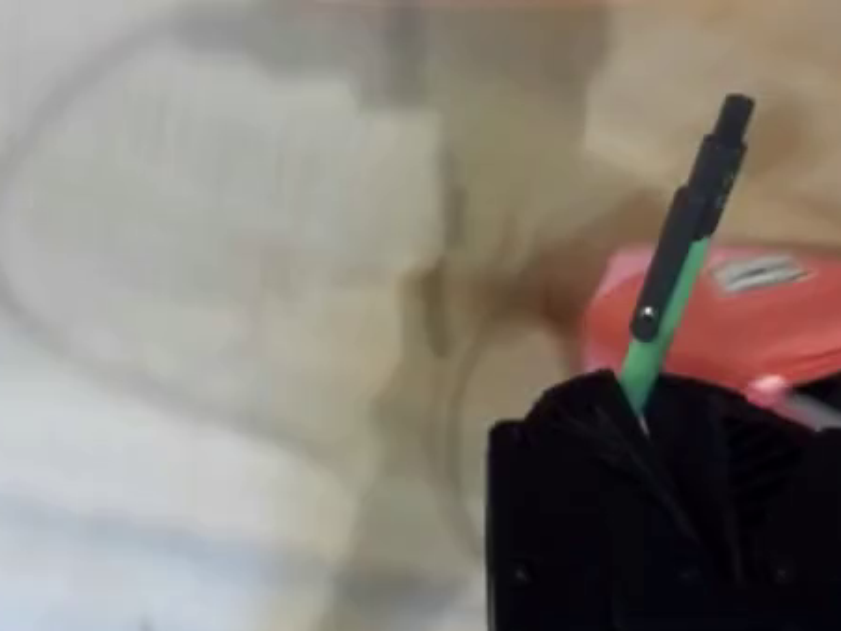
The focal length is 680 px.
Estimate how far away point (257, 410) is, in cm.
30.8
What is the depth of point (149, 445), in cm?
30.5
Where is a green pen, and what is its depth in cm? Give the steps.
Pixel: (700, 198)
Edges: (659, 243), (704, 260)
Span in the image = sqrt((704 - 659)^2 + (260 - 243)^2) = 48 px
Physical span ≈ 1.3 cm
Distance from the camera = focal length * physical span / span in the image = 680 * 1.3 / 48 = 18.4 cm
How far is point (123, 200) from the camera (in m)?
0.273
